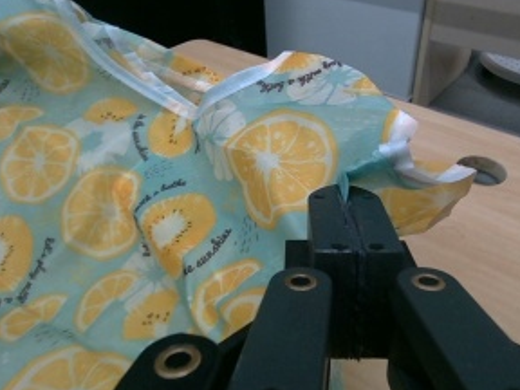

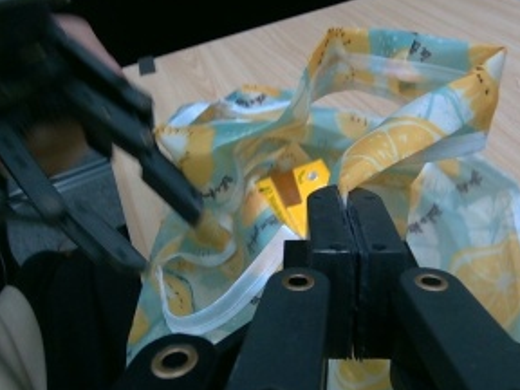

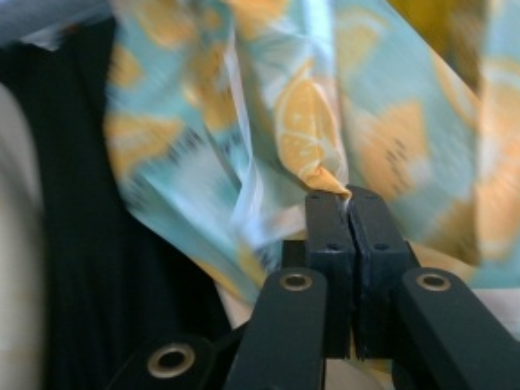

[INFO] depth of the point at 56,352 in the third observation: 0.7 ft.
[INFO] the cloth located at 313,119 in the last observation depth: 0.4 ft.
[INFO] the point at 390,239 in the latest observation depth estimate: 0.3 ft.
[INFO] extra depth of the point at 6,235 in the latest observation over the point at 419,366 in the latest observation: 0.5 ft.
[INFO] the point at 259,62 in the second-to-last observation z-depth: 1.7 ft.
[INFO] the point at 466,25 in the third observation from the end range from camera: 4.0 ft.
